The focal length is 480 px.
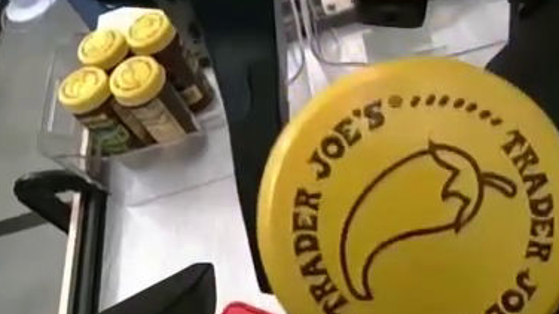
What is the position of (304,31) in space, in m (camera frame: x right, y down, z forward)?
(0.031, -0.148, 0.591)

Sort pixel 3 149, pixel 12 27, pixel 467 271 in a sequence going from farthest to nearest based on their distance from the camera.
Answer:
pixel 12 27 → pixel 3 149 → pixel 467 271

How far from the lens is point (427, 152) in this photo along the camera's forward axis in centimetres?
6.9

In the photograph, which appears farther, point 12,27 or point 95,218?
point 12,27

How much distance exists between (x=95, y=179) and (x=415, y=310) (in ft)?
1.693

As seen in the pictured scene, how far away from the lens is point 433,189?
6.9 centimetres

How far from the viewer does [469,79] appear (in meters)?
0.068

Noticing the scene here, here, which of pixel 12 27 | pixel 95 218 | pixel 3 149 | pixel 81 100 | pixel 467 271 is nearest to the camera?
pixel 467 271

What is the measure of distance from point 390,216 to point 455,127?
1.6 centimetres

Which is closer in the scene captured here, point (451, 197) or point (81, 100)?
point (451, 197)

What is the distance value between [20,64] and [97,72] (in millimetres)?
2274

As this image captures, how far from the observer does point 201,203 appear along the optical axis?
0.499m

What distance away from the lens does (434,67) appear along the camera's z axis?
0.225 feet

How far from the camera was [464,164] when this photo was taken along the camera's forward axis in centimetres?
6.9

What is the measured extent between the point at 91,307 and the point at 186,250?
0.338 ft

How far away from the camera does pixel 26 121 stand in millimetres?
2200

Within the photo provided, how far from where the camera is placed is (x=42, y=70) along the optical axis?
2.384 meters

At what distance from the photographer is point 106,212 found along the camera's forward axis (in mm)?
532

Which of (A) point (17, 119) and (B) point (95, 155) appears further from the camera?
(A) point (17, 119)

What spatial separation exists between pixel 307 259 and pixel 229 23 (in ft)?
0.180

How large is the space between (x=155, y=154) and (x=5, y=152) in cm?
188.1

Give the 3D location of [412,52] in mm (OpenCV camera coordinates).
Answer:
(145, -113, 523)

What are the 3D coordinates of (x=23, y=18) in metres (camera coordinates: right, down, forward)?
(-1.308, -0.702, 2.693)
